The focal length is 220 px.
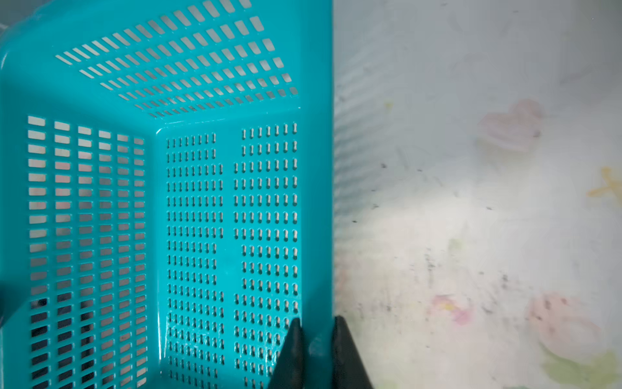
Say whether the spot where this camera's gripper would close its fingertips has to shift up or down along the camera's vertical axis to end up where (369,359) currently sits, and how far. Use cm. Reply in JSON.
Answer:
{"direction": "down", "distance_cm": 7.4}

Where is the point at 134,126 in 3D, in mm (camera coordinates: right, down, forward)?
(-168, -65, 203)

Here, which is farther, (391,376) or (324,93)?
(391,376)

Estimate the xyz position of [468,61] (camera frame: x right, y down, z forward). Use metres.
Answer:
(0.113, -0.097, 0.161)

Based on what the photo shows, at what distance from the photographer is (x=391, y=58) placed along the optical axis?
17.6 centimetres

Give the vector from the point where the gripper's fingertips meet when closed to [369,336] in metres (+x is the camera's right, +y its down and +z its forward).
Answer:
(0.046, 0.055, 0.089)

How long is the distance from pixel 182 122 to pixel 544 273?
31.2cm

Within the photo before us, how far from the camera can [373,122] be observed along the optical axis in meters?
0.18

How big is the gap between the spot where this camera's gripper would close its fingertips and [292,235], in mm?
89

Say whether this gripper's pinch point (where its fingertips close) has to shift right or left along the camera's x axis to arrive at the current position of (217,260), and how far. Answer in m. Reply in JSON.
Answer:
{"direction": "left", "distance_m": 0.089}

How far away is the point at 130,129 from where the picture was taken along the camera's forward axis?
201 mm

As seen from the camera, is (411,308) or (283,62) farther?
(411,308)

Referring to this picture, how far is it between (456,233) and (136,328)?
0.29 m

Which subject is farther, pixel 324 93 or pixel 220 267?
pixel 220 267

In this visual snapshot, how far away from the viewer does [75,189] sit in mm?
173

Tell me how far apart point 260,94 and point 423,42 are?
0.432ft

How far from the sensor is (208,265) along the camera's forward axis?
0.21 meters

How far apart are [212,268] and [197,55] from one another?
0.523ft

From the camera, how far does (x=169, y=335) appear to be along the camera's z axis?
0.22 m

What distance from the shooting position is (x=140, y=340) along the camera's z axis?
0.685 ft

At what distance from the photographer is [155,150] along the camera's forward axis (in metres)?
0.22

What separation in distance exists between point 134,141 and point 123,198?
52mm

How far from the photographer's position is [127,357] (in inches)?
8.01

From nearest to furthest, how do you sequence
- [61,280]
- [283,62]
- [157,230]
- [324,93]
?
[324,93]
[283,62]
[61,280]
[157,230]

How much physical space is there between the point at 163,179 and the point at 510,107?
0.986 feet

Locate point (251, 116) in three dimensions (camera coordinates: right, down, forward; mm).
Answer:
(-55, -69, 190)

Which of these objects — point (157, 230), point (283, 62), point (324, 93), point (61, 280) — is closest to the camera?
point (324, 93)
